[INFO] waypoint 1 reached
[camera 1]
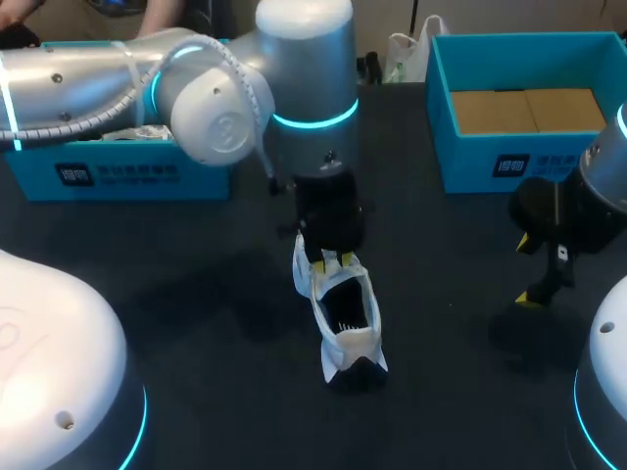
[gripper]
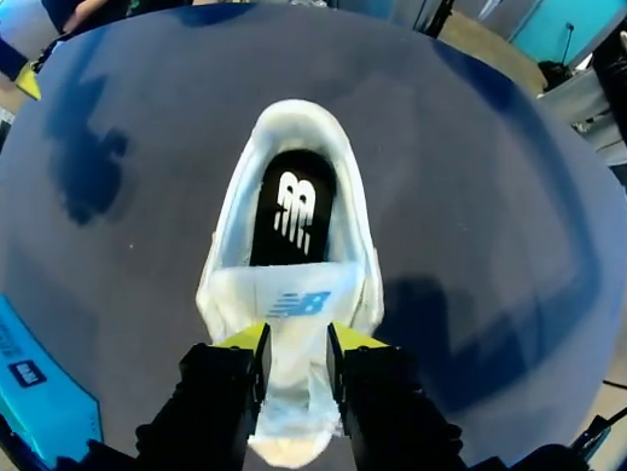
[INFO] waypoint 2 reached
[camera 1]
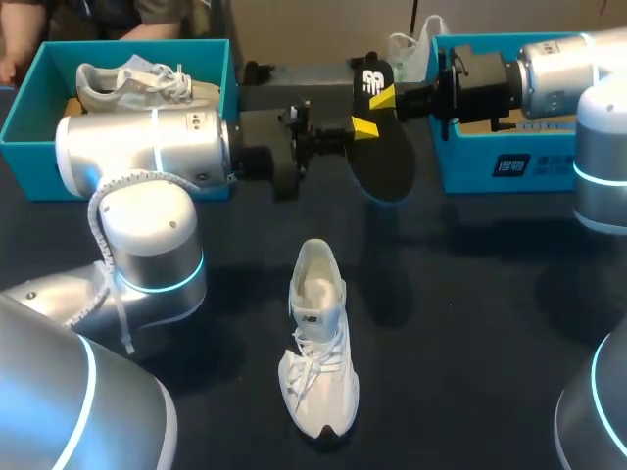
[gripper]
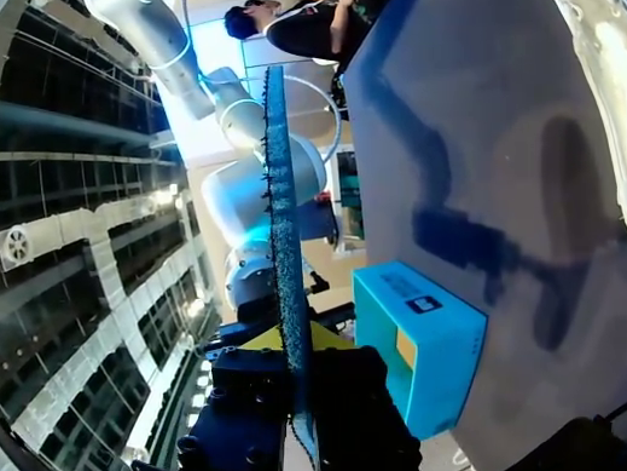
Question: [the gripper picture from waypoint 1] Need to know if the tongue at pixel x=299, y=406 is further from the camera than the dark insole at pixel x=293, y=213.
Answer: No.

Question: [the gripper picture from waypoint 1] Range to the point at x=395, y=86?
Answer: Approximately 253 mm.

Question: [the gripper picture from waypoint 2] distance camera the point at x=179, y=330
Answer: Approximately 5270 mm.

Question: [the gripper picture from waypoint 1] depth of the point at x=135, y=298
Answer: Approximately 221 mm.

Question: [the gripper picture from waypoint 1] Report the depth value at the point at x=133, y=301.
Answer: Approximately 221 mm.

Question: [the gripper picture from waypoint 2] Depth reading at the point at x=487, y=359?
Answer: Approximately 321 mm.

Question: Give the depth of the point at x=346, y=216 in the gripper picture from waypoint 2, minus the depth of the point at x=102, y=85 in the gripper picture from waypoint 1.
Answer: 1568 mm.

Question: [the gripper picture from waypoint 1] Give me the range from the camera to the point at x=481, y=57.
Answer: Approximately 1145 mm.

